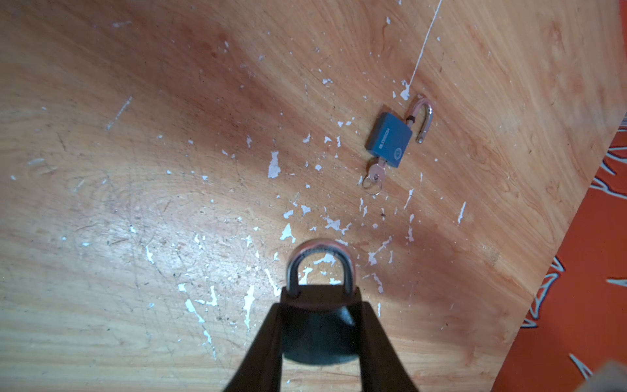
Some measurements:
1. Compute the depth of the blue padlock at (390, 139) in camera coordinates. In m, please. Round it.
0.20
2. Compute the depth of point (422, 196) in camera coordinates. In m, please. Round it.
0.25
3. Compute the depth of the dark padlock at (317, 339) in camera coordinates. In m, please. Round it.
0.08
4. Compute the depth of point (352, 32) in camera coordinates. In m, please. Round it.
0.17
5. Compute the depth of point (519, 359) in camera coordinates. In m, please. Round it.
0.51
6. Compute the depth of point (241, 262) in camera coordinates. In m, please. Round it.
0.17
